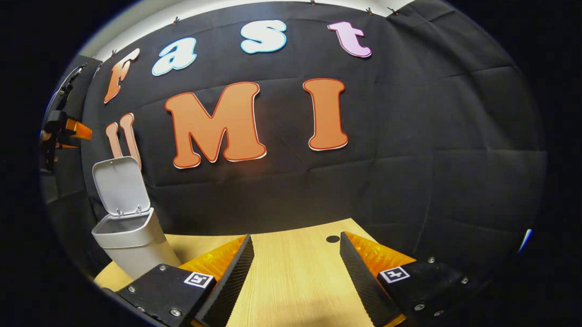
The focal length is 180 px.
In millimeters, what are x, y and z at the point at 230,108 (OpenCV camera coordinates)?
(-211, -219, 543)

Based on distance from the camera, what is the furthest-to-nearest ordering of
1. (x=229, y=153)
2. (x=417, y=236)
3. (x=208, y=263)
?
1. (x=417, y=236)
2. (x=229, y=153)
3. (x=208, y=263)

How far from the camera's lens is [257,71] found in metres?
0.545

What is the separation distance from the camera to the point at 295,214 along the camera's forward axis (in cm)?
68.2

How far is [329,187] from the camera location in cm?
68.1

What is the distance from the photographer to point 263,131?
58.8 centimetres

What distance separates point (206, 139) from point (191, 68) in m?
0.343

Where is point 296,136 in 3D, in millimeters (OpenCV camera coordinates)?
(18, -111, 613)

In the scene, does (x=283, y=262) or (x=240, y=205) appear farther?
(x=240, y=205)

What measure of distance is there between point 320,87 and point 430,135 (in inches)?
23.85

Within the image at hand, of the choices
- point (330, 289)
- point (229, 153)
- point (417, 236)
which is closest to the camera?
point (330, 289)

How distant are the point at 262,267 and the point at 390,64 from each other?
111.6cm

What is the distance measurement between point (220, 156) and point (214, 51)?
49.0 centimetres

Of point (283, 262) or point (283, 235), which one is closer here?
point (283, 262)

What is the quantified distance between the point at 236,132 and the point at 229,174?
17.6 cm

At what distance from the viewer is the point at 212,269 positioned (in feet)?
0.267

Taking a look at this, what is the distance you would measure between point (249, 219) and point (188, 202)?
270 mm

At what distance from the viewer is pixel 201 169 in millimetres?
575

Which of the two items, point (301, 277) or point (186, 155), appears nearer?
point (301, 277)

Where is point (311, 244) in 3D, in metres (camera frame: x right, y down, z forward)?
(0.075, 0.336, 0.557)

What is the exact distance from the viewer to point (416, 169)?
681 millimetres

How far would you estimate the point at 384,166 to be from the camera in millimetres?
692

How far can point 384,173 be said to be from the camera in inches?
27.43
